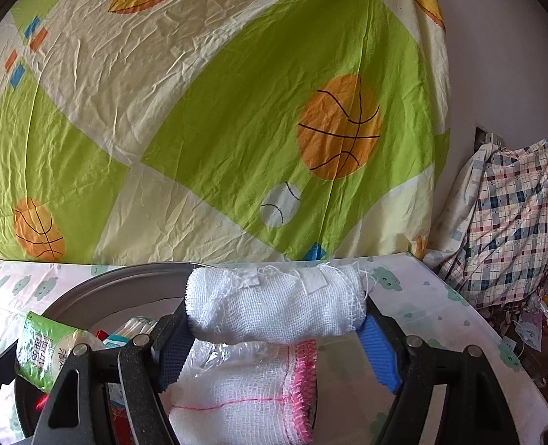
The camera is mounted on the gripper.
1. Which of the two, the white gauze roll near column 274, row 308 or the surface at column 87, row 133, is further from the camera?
the surface at column 87, row 133
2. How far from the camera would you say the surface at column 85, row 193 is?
approx. 26.3 centimeters
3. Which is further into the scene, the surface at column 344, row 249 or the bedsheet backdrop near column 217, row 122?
the surface at column 344, row 249
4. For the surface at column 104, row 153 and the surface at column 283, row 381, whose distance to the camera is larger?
the surface at column 104, row 153
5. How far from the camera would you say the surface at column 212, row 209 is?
approx. 33.9 centimeters
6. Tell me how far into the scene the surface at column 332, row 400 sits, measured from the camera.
approx. 16.1 centimeters
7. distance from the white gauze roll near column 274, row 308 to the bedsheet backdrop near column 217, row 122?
approx. 27.1 centimeters
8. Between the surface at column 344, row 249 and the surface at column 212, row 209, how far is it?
approx. 23.4 centimeters
